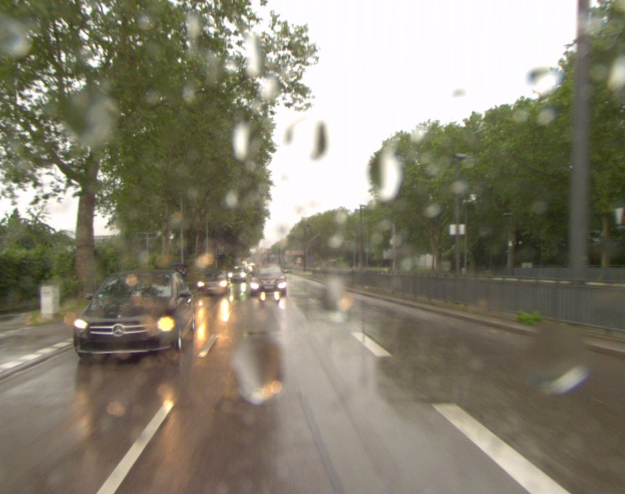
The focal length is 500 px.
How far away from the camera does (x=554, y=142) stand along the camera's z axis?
42.6 meters

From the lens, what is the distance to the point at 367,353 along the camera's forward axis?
9005 mm

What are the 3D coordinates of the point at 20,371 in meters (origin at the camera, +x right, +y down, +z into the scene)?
(-4.89, 2.07, 7.83)

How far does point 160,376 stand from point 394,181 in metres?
65.8

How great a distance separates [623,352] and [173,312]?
7340 millimetres

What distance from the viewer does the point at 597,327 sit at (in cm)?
927

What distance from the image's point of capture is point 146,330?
7875mm

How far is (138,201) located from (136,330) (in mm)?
29129

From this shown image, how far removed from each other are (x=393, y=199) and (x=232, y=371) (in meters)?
71.7

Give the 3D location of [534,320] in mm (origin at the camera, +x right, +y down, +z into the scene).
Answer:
(4617, 1571, 10983)

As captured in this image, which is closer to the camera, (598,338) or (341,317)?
(598,338)

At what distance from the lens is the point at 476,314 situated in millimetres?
13738

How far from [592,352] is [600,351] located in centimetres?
12

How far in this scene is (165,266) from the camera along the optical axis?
33.6 metres

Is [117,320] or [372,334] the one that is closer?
[117,320]

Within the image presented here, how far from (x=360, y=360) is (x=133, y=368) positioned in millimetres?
3733

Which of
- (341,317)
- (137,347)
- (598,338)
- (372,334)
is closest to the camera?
(137,347)

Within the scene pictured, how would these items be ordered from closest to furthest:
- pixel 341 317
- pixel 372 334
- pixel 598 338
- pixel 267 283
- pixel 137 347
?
pixel 137 347, pixel 598 338, pixel 372 334, pixel 341 317, pixel 267 283

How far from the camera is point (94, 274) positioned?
1939cm

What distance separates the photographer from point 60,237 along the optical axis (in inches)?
2039

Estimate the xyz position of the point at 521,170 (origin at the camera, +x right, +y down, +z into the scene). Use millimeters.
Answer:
(18551, -6775, 47382)

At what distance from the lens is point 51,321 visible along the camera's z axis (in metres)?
14.2
